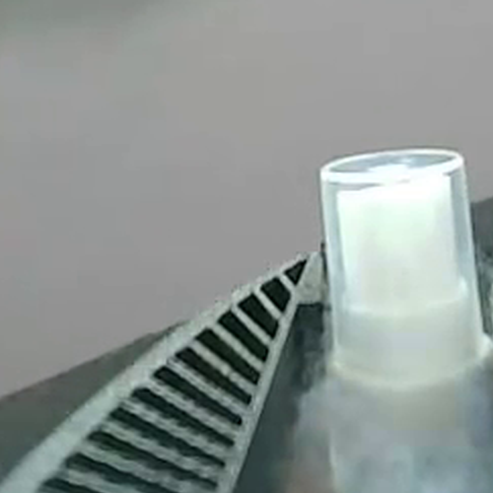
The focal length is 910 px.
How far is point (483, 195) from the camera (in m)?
0.623
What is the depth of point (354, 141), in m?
0.546
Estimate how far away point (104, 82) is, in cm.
45.1
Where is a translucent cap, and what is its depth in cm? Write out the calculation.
Pixel: (398, 234)
Opposite edges: (330, 273), (474, 264)
Size in the image = √((474 - 330)² + (273 - 264)²) = 144 px
Physical size ≈ 1.9 cm
Distance from the camera = focal length × physical size / size in the image = 910 × 1.9 / 144 = 12.0 cm
